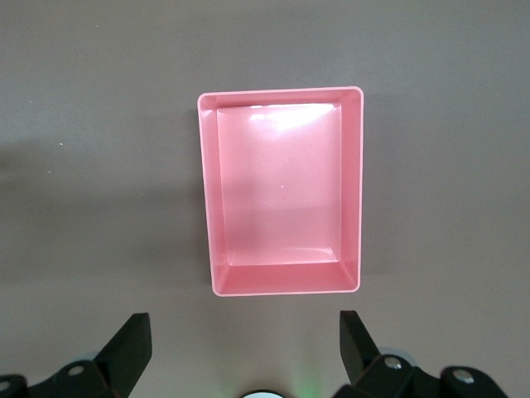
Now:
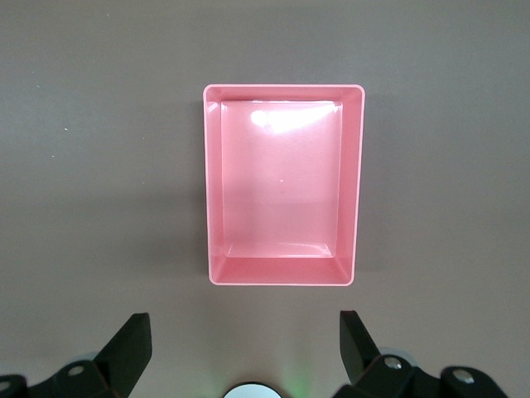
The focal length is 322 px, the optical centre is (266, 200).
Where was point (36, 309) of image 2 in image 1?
[41, 326]
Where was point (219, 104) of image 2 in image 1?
[215, 111]
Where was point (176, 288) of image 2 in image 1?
[180, 299]
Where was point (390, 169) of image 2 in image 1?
[393, 169]
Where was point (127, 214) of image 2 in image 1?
[127, 226]
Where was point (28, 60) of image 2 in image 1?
[19, 76]
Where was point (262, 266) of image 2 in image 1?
[266, 274]
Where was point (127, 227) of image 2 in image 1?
[128, 240]
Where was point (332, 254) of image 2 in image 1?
[337, 259]
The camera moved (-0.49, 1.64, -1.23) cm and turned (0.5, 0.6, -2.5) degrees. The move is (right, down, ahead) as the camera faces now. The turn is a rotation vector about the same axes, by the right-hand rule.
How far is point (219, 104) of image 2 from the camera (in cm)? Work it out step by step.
Match in image 1: (215, 111)
Lens distortion: small
With the camera's turn undone = (215, 111) rotated by (-0.5, -0.6, 2.5) degrees = (216, 112)
Disparity in y = 112 − 104 = 8 px, too small to triangulate
Depth by eye ≈ 56.6 cm
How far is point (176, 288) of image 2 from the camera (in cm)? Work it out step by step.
Match in image 1: (180, 299)
Lens distortion: small
With the camera's turn undone = (180, 299) rotated by (-0.5, -0.6, 2.5) degrees = (172, 298)
Disparity in y = 298 − 288 = 10 px
Pixels from centre = 298 − 200 = 98 px
Depth = (focal length × move down − pixels from centre × move ahead) / disparity = (322 × 1.64 − 98 × (-1.23)) / 10 = (528.08 − (-120.54)) / 10 = 648.62 / 10 = 64.9 cm
